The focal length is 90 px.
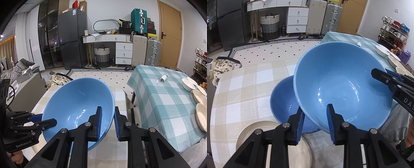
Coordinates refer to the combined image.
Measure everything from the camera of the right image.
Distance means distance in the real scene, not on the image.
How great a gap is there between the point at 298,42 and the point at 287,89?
4.393 ft

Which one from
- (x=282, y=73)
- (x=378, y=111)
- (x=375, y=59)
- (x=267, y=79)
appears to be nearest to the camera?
(x=378, y=111)

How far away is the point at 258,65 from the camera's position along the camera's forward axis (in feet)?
1.369

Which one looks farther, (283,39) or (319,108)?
(283,39)

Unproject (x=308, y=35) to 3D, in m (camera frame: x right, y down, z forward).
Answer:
(-0.043, -0.899, 1.597)

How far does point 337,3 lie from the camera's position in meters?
1.253

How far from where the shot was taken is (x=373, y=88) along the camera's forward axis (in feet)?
0.510

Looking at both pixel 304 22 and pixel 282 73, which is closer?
pixel 282 73

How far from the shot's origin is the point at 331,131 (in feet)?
0.265

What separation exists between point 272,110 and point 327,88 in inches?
5.34

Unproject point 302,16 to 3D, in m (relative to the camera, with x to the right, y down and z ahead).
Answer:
(-0.145, -1.113, 1.253)

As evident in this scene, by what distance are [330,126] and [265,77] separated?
361 millimetres

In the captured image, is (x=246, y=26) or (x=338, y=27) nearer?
(x=246, y=26)

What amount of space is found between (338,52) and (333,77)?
0.173 feet

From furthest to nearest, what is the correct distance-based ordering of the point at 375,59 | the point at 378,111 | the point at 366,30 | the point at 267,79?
1. the point at 366,30
2. the point at 267,79
3. the point at 375,59
4. the point at 378,111

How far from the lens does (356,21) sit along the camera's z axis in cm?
204.3

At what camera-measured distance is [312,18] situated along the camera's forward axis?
133.2 centimetres

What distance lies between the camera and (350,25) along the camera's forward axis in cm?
211.4

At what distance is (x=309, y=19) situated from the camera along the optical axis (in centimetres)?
133.9

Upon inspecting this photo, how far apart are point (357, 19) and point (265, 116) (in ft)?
9.835

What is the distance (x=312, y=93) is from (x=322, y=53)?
0.249 feet

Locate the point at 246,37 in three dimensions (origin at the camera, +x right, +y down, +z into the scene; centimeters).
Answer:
(-111.4, -78.6, 120.0)

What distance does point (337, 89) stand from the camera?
0.187 meters
